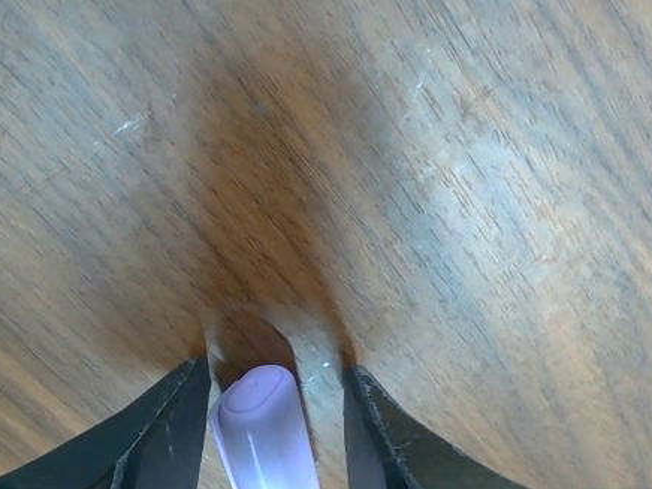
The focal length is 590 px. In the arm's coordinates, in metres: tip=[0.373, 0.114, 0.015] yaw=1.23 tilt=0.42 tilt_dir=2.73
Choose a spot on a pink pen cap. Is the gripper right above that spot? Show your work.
Pink pen cap: pixel (257, 420)
Where the gripper would land: (273, 376)
Offset right in the image ≈ -0.003 m
Offset up in the image ≈ 0.000 m
Image right, in the arm's axes = (cos(yaw), sin(yaw)) = (cos(1.23), sin(1.23)) = (0.334, 0.942)
Image up, in the arm's axes = (-sin(yaw), cos(yaw)) = (-0.942, 0.334)
Move = offset right · image right + offset up · image up = -0.003 · (0.334, 0.942) + 0.000 · (-0.942, 0.334) = (-0.001, -0.003) m
New position = tip + move = (0.373, 0.114) + (-0.001, -0.003) = (0.372, 0.111) m
Distance to move = √((-0.001)² + (-0.003)²) = 0.003 m
Lined up (within 0.02 m)? 0.003 < 0.02, so yes
